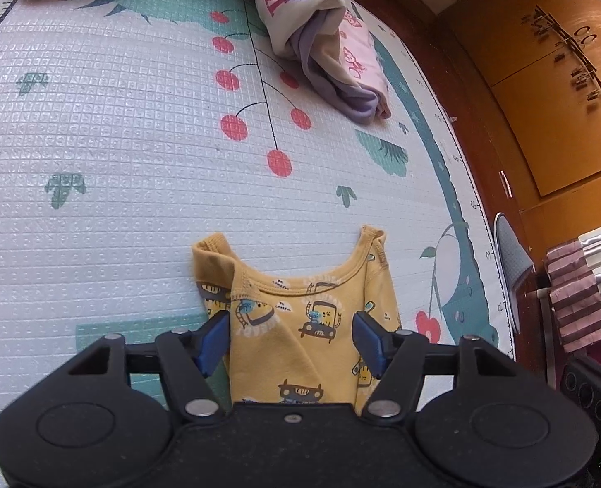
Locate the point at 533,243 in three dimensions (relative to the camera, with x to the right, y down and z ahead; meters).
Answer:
(0.918, -0.004, 0.955)

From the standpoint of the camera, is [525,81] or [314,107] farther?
[525,81]

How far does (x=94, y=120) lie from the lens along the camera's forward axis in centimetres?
15.1

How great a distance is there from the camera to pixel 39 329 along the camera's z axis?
4.13 inches

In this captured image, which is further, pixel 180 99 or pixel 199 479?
pixel 180 99

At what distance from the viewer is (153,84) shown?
0.606 feet

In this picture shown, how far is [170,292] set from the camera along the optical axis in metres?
0.157

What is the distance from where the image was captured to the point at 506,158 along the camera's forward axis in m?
1.036

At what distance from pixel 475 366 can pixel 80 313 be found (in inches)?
6.56

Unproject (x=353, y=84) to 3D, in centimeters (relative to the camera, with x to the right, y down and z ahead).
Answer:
(5.9, -17.6, 30.3)

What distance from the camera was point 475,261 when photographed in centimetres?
44.8

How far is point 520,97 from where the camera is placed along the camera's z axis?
3.100ft

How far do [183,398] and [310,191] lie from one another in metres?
0.208

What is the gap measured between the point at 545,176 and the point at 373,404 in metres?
1.311

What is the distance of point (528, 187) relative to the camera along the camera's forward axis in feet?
3.169

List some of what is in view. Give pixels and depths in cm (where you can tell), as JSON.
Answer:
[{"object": "mat", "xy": [106, 166], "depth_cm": 15.1}, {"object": "wooden cabinet", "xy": [539, 82]}, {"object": "striped cloth", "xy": [581, 285]}]

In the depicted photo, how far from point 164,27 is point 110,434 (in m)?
0.294

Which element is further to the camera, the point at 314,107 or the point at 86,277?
the point at 314,107
